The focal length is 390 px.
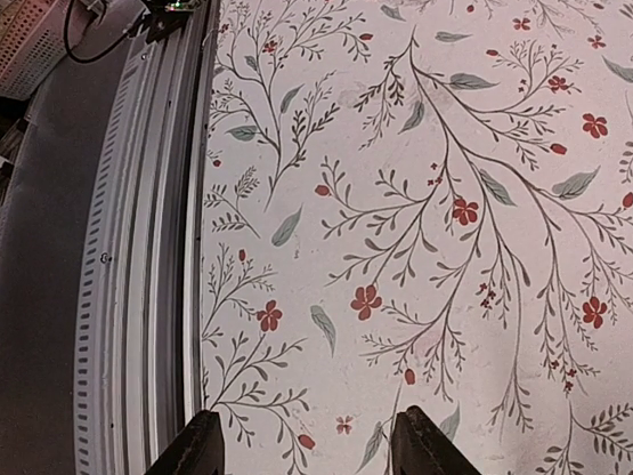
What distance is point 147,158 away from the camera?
35.1cm

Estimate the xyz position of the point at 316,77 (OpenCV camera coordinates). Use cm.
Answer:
(0.1, -12.3, 28.2)

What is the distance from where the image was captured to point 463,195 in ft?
0.668

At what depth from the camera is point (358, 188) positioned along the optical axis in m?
0.235

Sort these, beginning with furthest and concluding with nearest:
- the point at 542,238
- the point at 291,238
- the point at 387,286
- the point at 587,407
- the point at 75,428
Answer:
the point at 75,428
the point at 291,238
the point at 387,286
the point at 542,238
the point at 587,407

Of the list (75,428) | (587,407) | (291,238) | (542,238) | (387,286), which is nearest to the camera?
(587,407)

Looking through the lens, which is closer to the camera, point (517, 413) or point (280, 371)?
point (517, 413)

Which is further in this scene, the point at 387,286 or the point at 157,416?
the point at 157,416

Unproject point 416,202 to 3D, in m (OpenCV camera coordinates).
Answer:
(0.057, -0.020, 0.215)

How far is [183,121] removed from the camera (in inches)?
13.58

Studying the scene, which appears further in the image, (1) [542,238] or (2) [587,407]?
(1) [542,238]

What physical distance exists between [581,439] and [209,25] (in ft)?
1.600

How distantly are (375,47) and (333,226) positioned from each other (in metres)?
0.142

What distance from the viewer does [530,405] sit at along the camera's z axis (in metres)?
0.156

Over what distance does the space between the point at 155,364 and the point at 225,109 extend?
219mm

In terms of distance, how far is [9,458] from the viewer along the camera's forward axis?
340 millimetres

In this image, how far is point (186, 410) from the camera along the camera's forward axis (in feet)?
0.813

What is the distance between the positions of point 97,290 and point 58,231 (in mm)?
145

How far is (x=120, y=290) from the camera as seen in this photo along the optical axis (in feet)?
1.015

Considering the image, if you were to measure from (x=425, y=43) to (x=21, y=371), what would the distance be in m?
0.555

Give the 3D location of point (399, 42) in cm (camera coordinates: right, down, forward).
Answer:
(6.2, -14.2, 25.7)

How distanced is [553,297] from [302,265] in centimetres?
14.4

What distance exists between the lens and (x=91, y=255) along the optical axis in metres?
0.348
